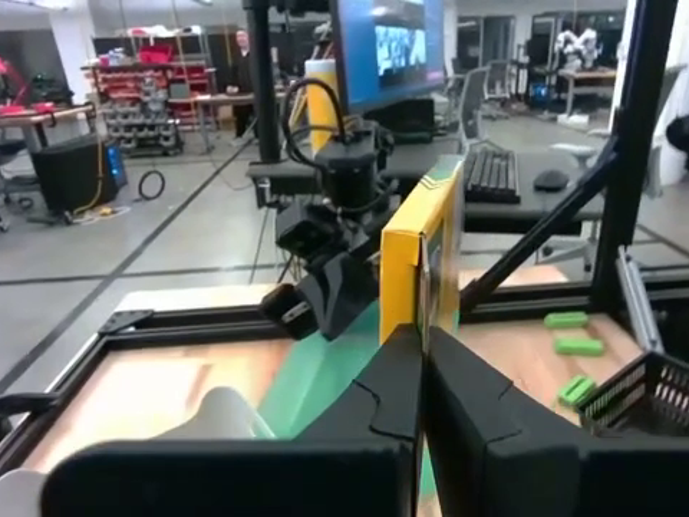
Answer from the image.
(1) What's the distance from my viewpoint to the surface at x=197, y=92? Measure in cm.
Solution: 488.0 cm
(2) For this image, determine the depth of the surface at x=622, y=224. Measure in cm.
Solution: 60.5 cm
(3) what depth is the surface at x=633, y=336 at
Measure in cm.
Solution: 60.0 cm
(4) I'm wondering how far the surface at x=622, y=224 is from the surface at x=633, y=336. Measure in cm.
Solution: 15.3 cm
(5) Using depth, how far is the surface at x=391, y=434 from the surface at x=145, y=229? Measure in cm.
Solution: 376.2 cm
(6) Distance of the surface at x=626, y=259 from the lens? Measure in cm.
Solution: 61.5 cm
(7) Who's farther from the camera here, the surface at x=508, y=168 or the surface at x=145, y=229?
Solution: The surface at x=145, y=229
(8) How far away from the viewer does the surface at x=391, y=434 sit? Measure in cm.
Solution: 5.9 cm
